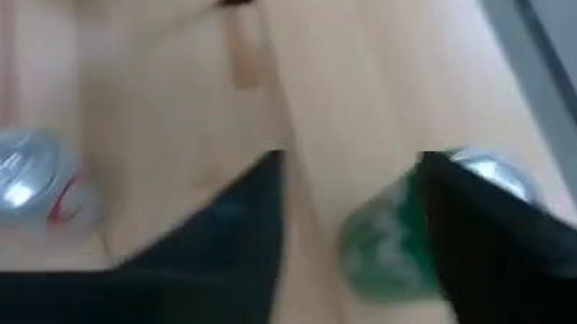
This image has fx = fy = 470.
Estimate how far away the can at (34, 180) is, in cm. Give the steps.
Actual size ~ 6.0 cm
Endpoints: (24, 226), (45, 132)
Size in pixels = sqrt((45 - 24)**2 + (226 - 132)**2) = 96 px
Distance = focal length * actual size / size in pixels = 470 * 6.0 / 96 = 29.4 cm
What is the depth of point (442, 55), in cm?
37.8
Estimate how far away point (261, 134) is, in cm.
46.7
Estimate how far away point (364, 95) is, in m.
0.345
